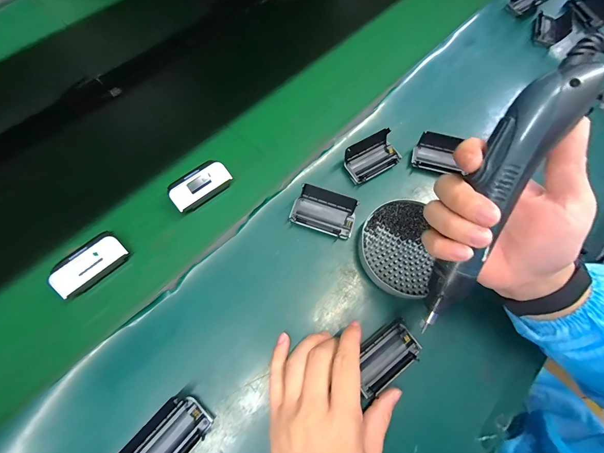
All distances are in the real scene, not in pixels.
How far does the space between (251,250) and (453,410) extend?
0.878 ft

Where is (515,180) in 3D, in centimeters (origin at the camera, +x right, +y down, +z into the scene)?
(15.0, -3.2, 21.6)

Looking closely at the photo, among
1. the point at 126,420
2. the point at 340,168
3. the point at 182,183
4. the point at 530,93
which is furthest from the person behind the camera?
the point at 340,168

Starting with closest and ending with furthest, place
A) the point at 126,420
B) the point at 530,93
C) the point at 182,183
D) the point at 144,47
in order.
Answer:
the point at 530,93 → the point at 126,420 → the point at 182,183 → the point at 144,47

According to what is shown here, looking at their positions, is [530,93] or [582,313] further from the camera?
[582,313]

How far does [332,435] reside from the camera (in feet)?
0.766

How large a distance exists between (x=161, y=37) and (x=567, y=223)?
89.3 cm

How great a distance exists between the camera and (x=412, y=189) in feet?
1.308

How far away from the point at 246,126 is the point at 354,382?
784mm

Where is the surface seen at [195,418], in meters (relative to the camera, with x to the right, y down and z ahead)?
(-0.099, 0.178, 0.287)

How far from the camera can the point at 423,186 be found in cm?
39.8

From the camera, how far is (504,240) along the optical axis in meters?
0.253

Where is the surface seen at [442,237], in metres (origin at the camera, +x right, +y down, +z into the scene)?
(0.109, 0.008, 0.239)

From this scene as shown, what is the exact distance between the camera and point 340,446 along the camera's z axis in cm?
23.1

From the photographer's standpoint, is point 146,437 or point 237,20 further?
point 237,20

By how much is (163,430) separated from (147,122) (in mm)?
753

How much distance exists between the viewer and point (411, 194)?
1.294ft

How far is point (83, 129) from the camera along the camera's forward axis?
72.0 cm

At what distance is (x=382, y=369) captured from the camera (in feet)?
1.024

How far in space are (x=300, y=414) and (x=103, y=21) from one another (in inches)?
34.00

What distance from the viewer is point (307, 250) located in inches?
14.61

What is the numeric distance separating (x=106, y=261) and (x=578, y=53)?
1.475 ft

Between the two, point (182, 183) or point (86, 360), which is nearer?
point (86, 360)
